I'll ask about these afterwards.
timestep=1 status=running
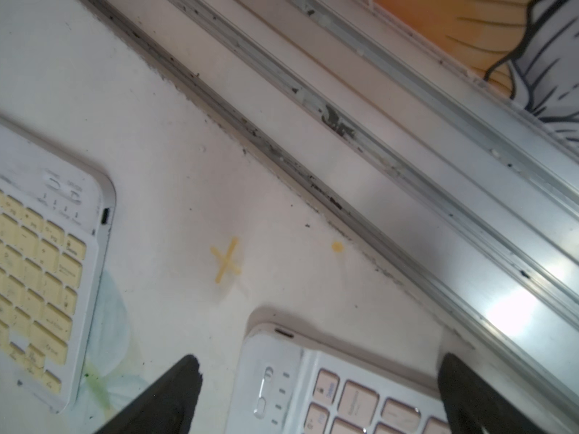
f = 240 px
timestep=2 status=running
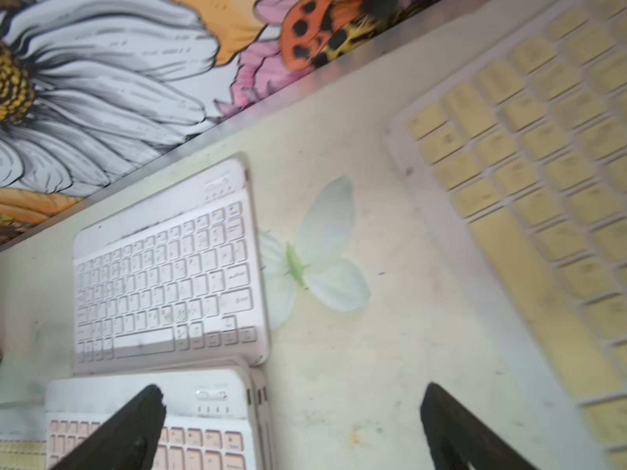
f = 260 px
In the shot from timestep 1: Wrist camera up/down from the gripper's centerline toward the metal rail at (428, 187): Up
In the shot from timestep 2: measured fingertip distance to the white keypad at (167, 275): 18.8 centimetres
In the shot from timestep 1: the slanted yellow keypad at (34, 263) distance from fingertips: 19.0 centimetres
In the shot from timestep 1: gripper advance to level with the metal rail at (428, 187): 3.9 centimetres
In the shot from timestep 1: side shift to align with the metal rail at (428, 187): 4.7 centimetres right
